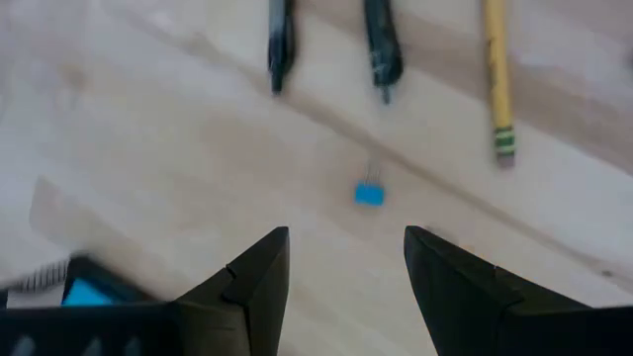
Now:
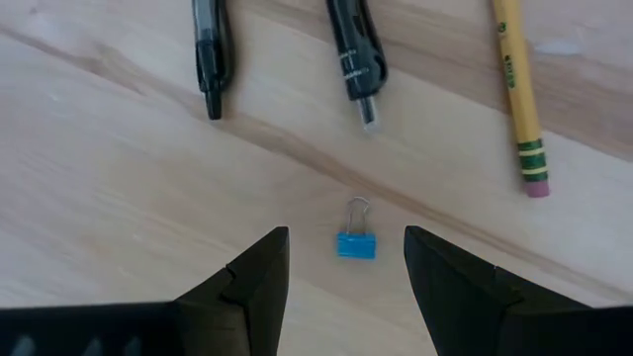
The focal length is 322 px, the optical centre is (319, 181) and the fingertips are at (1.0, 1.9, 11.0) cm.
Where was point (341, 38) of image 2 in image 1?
[372, 41]
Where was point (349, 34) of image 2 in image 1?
[378, 39]
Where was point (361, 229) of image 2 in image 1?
[374, 182]
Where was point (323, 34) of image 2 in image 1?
[361, 37]
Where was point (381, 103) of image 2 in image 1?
[397, 91]
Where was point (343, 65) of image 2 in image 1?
[372, 61]
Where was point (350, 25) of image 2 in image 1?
[380, 33]
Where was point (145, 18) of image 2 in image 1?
[233, 17]
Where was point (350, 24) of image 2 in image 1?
[380, 32]
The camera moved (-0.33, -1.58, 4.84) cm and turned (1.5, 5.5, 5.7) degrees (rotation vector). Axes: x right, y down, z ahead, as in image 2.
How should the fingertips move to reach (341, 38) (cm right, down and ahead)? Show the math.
Match in image 1: (372, 41)
Lens distortion: small
Without the rotation = (372, 41) rotated by (-1.5, -5.5, -5.7) degrees = (327, 49)
Parallax in x = 327 - 341 = -14 px
Pixels from centre = 327 - 319 = 8 px
Depth = (focal length * move right - pixels from centre * move ahead) / parallax = (322 * (-0.33) - 8 * 4.84) / (-14) = (-106.26 - 38.72) / (-14) = -144.98 / (-14) = 10.4 cm
Right of the camera = (x - centre x) * depth / focal length = (341 - 319) * 10.4 / 322 = 0.7 cm
Down from the camera = (y - centre y) * depth / focal length = (38 - 181) * 10.4 / 322 = -4.6 cm
From the fingertips = (right, down, depth) - fingertips = (0.7, -4.6, 10.4) - (1.0, 1.9, 11.0) = (-0.3, -6.5, -0.6) cm
Between the fingers? no
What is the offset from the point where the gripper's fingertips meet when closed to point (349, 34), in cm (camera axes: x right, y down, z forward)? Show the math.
Match in image 1: (378, 39)
Lens distortion: small, but the parallax is too slight for a reliable depth
Depth ≈ 11.2 cm
Right of the camera = (x - centre x) * depth / focal length = (349 - 319) * 11.2 / 322 = 1.0 cm
Down from the camera = (y - centre y) * depth / focal length = (34 - 181) * 11.2 / 322 = -5.1 cm
From the fingertips = (right, down, depth) - fingertips = (1.0, -5.1, 11.2) - (1.0, 1.9, 11.0) = (0.0, -7.0, 0.2) cm
Between the fingers? no
